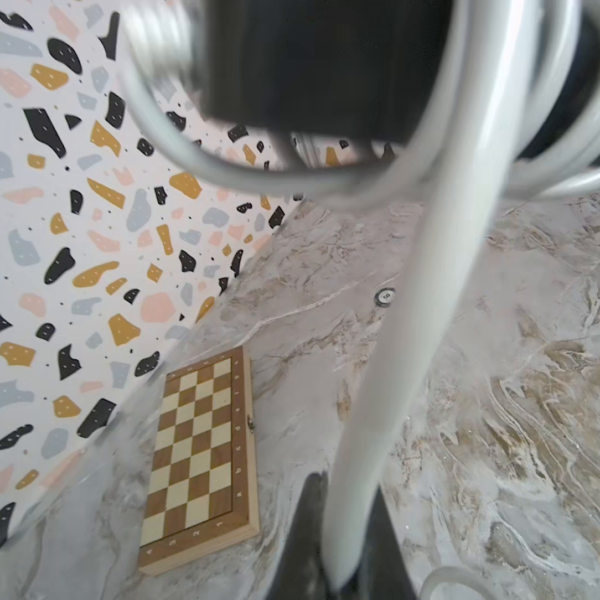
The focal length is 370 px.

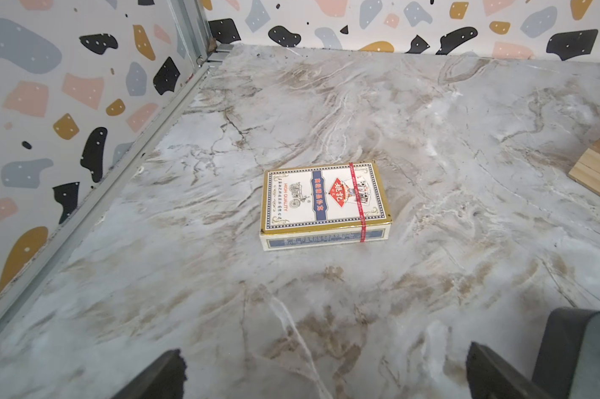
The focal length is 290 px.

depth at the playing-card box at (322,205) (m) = 0.205
